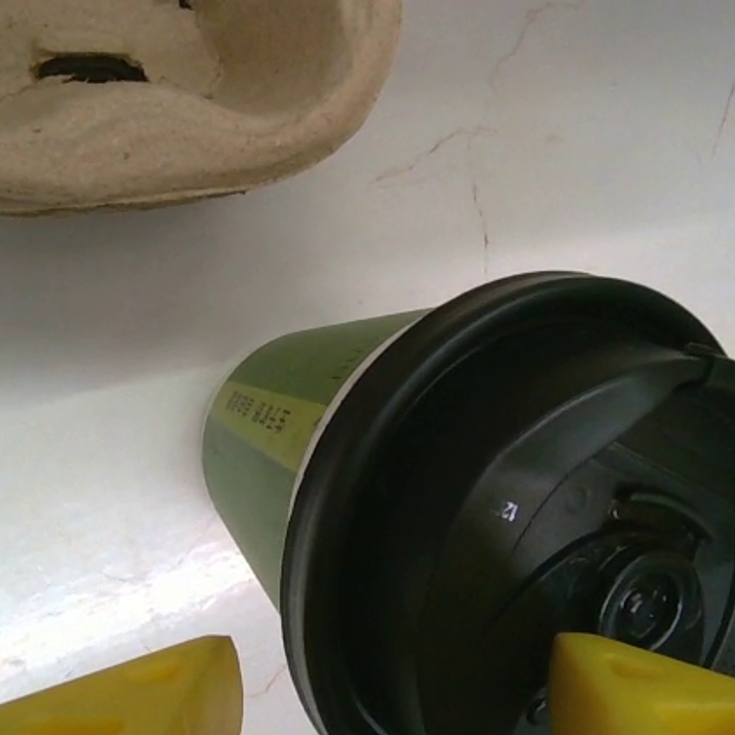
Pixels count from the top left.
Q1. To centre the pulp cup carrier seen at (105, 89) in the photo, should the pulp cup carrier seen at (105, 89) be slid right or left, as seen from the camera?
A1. right

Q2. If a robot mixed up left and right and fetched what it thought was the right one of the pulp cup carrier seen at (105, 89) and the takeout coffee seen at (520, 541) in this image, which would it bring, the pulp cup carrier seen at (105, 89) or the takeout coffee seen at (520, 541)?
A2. the pulp cup carrier

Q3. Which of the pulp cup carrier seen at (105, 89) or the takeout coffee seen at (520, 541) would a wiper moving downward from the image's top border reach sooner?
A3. the pulp cup carrier

